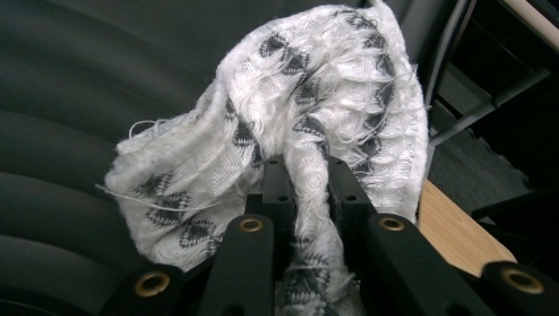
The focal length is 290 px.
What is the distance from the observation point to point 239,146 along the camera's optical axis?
111mm

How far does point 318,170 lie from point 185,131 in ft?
0.176

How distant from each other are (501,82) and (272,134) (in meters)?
1.597

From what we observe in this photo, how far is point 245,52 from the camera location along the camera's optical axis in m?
0.124

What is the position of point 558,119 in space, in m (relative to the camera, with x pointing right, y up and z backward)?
(1.564, 0.218, -1.598)

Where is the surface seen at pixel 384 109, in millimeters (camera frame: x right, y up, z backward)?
(45, 20, -121)

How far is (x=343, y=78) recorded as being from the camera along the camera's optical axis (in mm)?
117

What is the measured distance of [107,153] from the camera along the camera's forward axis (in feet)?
0.722

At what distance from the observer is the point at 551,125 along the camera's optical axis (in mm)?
1631

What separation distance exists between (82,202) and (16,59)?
0.410 ft

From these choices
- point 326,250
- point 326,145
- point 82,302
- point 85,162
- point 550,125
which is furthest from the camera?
point 550,125

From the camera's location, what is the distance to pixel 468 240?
0.366m

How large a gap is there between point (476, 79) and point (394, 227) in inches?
64.43

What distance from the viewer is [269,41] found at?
0.125m

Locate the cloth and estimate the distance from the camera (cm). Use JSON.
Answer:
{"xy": [297, 124], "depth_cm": 10.9}

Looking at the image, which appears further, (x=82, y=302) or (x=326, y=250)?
(x=82, y=302)

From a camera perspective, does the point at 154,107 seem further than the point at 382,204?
Yes

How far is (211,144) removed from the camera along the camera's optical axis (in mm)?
111
